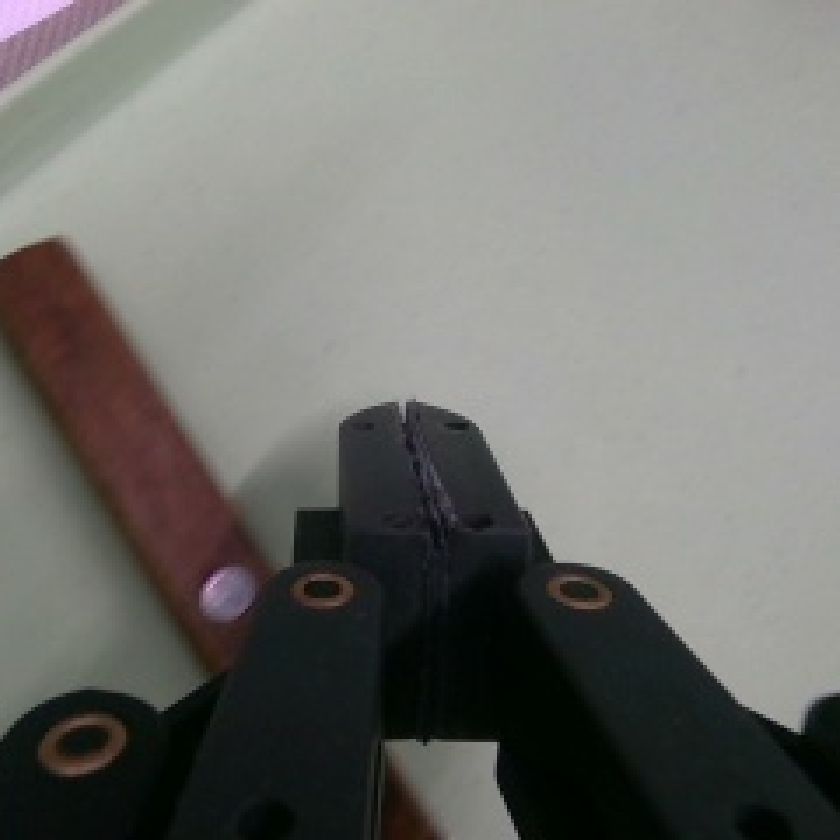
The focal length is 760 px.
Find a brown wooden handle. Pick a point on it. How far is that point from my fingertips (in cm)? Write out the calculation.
Where the fingertips would meet: at (400, 470), depth ≈ 11.4 cm
Brown wooden handle: at (120, 421), depth ≈ 11.3 cm
Forward = object depth - fingertip depth = 11.3 - 11.4 = -0.1 cm
Right of the fingertips ≈ -4.2 cm
Down from the fingertips ≈ -0.7 cm
Straight-line distance = √(forward² + right² + down²) = √((-0.1)² + (-4.2)² + (-0.7)²) = 4.3 cm
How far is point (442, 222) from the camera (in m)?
0.141
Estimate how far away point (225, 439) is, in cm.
11.7
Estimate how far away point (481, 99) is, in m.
0.155
